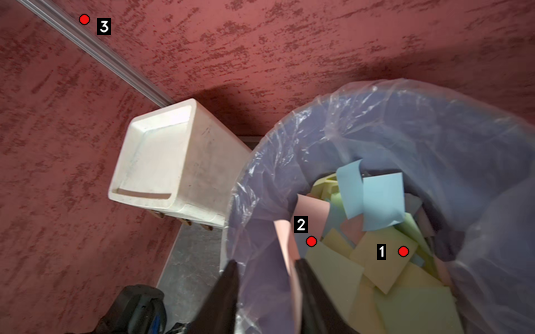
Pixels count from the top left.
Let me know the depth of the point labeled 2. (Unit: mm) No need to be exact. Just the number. 254
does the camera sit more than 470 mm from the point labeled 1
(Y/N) N
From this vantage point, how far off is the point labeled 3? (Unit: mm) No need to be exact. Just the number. 426
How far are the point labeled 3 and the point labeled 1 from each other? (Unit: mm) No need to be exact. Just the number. 735
